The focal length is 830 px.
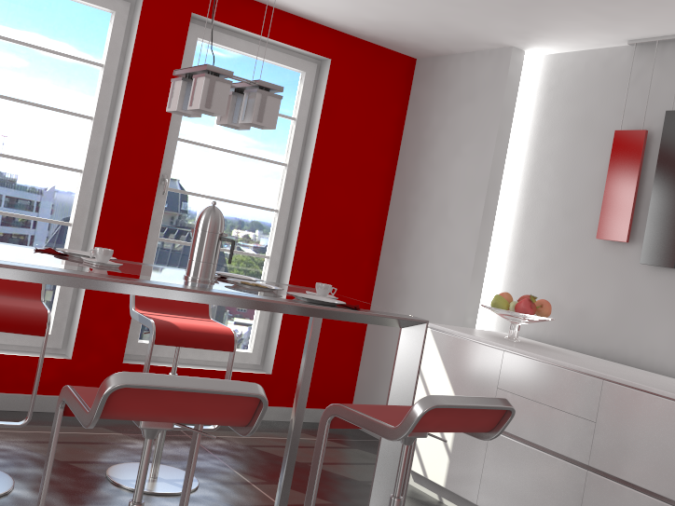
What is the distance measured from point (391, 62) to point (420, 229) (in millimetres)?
1190

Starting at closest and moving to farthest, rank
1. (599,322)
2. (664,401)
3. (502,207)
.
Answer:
(664,401) → (599,322) → (502,207)

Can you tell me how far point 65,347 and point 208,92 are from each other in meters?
2.58

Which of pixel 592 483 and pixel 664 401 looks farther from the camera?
pixel 592 483

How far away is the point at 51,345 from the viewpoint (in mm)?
4751

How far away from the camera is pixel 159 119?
4.82 metres

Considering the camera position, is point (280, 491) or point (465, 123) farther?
point (465, 123)

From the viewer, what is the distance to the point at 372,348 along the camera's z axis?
5.72 m

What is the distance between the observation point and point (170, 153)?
16.4ft

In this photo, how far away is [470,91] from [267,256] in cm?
170

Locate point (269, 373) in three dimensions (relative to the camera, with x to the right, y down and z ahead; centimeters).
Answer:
(-44, 78, 545)

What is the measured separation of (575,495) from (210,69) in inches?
92.8

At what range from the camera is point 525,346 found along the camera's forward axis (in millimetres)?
4204

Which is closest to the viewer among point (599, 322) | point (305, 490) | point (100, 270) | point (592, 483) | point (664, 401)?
point (100, 270)

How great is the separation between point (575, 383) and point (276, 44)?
288 cm

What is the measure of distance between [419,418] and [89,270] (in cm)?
108

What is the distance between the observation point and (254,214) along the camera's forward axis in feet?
17.6

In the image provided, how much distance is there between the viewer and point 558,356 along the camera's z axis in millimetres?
3976

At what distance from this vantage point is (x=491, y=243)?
520cm

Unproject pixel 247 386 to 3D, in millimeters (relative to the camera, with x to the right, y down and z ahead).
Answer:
(-213, 315, 1982)

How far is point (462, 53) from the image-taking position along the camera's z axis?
5.37 m

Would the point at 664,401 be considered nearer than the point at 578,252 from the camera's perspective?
Yes

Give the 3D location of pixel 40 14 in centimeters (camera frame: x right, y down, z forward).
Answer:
(-163, -131, 451)
